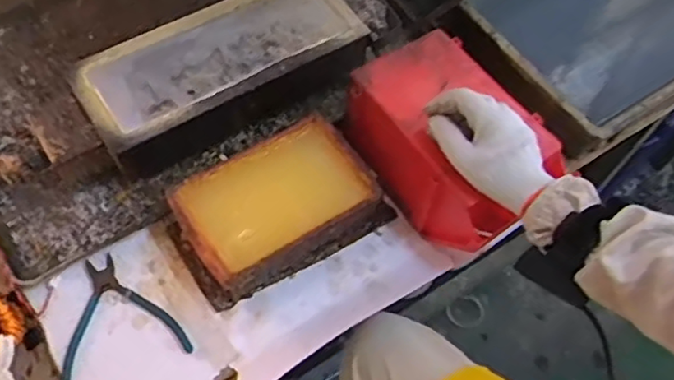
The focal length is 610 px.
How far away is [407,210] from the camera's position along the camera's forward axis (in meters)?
0.72

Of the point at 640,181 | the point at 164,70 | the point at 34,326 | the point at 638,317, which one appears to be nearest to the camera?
the point at 638,317

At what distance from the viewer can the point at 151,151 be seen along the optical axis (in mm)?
774

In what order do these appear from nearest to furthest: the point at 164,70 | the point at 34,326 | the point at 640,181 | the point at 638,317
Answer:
the point at 638,317
the point at 34,326
the point at 164,70
the point at 640,181

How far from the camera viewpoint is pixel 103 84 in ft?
2.26

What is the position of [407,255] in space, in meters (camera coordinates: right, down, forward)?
(0.080, 0.074, 0.694)

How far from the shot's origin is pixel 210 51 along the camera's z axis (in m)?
0.72

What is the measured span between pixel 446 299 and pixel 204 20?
3.367 feet

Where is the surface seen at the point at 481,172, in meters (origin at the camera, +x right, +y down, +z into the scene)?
(0.135, -0.016, 0.572)

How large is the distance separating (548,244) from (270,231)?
284 millimetres

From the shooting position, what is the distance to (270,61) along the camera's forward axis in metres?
0.72

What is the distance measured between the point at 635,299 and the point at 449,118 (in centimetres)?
23.4

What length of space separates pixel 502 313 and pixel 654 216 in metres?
1.11

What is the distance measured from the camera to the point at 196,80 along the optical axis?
704 mm

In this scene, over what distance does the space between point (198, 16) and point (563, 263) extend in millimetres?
494

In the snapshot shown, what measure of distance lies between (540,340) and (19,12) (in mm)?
1349

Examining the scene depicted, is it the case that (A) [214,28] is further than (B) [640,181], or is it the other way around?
(B) [640,181]

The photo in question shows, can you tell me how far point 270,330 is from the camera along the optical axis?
0.64 metres

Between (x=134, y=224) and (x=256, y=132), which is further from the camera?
(x=256, y=132)

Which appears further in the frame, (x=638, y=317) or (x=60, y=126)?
(x=60, y=126)

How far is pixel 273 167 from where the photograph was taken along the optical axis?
0.68 metres

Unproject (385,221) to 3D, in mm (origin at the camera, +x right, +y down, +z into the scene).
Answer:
(57, 37, 719)

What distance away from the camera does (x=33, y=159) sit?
0.68m
